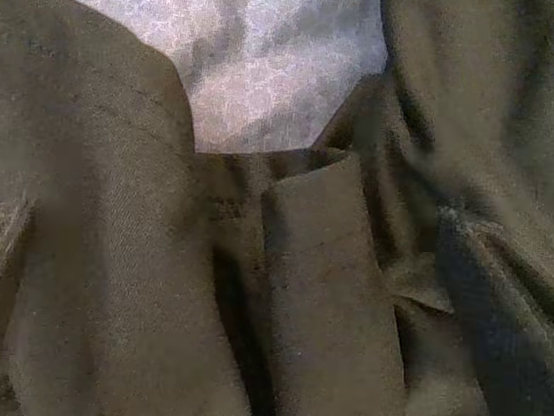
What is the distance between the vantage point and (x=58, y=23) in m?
0.152

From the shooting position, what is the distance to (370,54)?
192mm

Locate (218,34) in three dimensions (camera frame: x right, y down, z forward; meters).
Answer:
(-0.019, -0.054, 0.175)

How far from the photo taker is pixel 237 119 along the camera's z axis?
0.180 meters

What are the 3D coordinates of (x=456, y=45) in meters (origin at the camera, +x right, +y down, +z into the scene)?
(0.045, -0.041, 0.151)

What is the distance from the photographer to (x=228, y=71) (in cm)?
17.9

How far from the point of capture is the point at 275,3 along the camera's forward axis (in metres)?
0.180

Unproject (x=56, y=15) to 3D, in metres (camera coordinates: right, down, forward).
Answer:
(-0.063, -0.055, 0.152)

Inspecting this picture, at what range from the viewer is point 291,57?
0.607ft

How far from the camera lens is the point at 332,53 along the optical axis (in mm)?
189

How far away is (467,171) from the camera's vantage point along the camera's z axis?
0.151 metres

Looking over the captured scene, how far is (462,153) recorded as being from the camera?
0.152m
